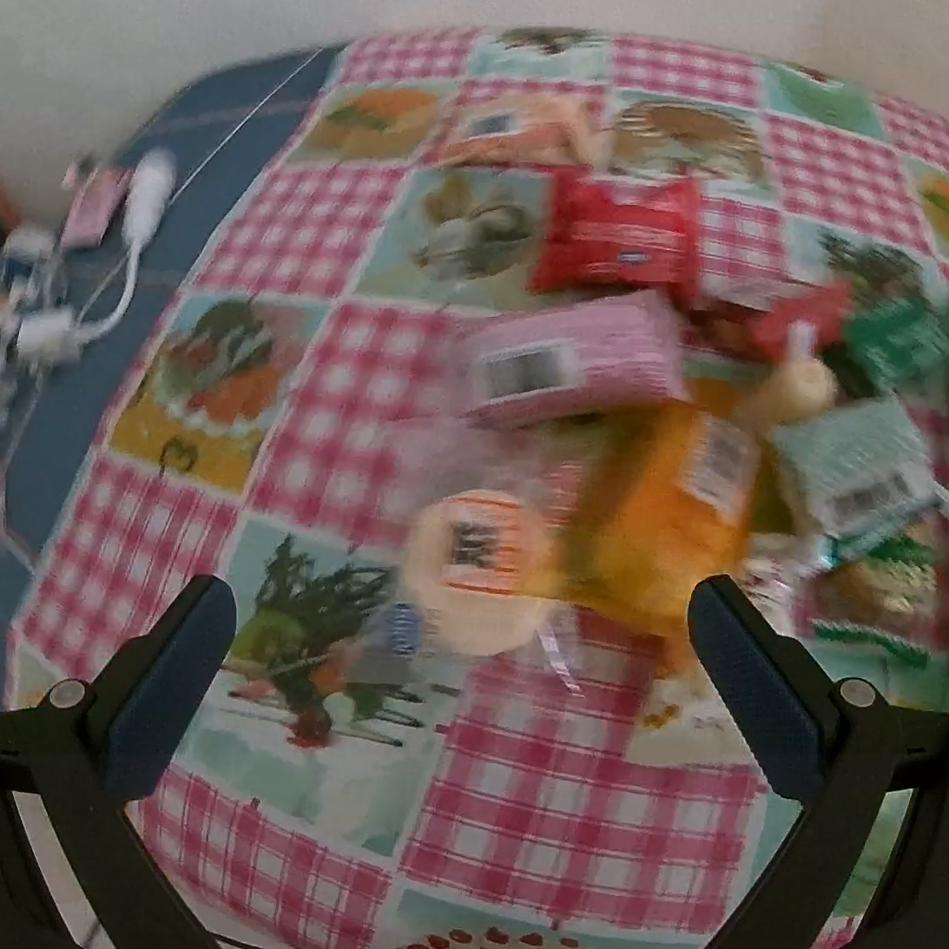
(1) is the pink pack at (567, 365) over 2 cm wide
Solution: Yep.
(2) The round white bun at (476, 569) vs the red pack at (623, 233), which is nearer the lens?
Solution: The round white bun.
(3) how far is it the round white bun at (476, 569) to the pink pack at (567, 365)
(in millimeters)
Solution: 88 mm.
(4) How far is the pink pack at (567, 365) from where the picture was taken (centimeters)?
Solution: 20.5 cm.
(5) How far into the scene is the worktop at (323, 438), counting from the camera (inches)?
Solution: 9.7 in.
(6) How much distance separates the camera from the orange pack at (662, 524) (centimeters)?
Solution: 14.8 cm.
